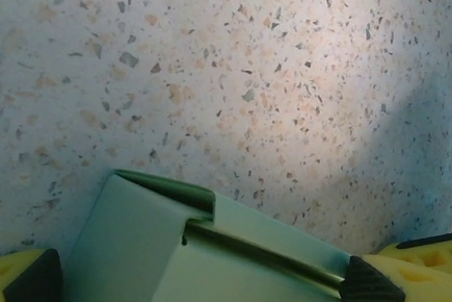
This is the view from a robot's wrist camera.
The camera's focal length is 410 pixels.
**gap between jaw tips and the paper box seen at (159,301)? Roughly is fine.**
3 cm

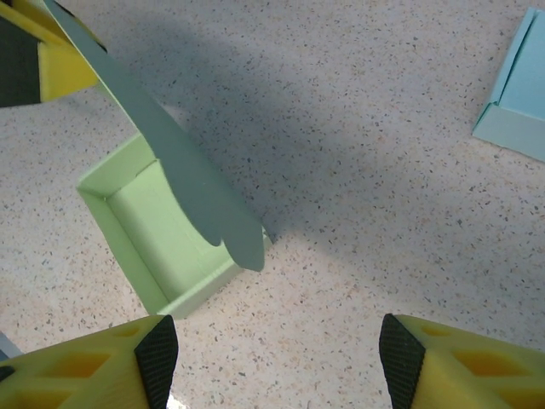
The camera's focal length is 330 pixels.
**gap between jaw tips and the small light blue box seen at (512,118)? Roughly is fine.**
26 cm

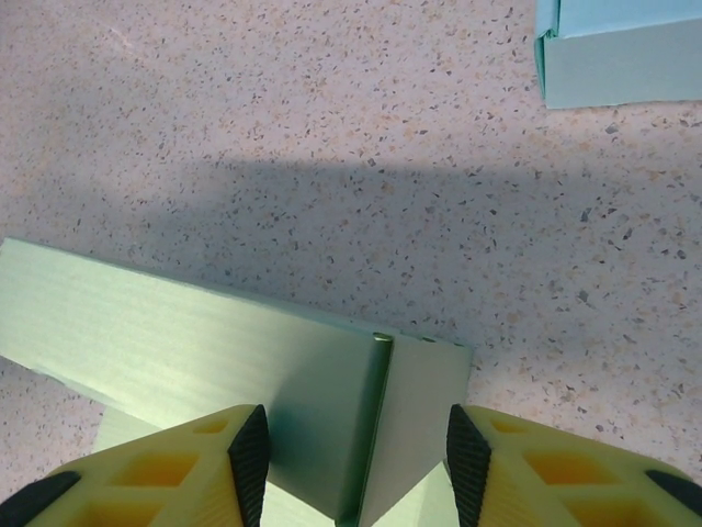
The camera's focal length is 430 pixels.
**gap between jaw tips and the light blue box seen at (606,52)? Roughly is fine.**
15 cm

